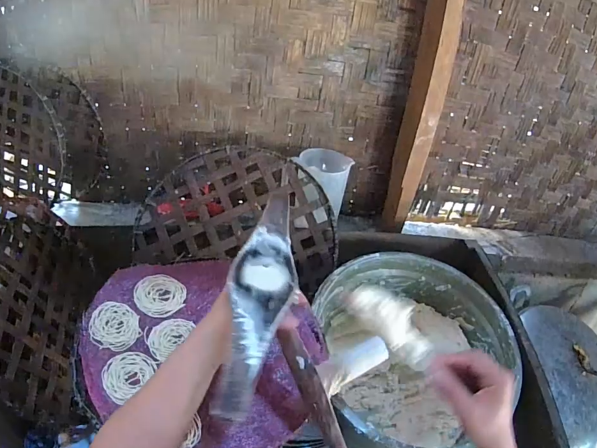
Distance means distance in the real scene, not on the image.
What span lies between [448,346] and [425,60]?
1.794 feet

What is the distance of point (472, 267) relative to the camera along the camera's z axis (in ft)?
2.693

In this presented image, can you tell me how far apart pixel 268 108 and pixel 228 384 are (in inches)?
24.73

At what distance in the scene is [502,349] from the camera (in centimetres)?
65.7

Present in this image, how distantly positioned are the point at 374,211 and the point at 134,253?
0.592 meters

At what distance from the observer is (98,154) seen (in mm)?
814

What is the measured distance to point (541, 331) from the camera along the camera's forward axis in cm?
77.4

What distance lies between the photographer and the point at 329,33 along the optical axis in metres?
0.680

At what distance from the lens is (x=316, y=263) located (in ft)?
2.639

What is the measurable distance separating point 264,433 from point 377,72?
67.6cm

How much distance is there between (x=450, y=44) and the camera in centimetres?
61.7

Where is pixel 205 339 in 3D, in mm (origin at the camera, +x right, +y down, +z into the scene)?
(-90, 114, 371)

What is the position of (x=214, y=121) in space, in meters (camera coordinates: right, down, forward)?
(-0.172, -0.218, 0.795)

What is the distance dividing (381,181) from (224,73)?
44.9cm

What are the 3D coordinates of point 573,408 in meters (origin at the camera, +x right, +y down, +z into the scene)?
(0.605, 0.363, 0.611)

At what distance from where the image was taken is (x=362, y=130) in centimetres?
83.6

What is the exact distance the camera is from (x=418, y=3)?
0.652m

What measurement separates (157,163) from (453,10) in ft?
2.310
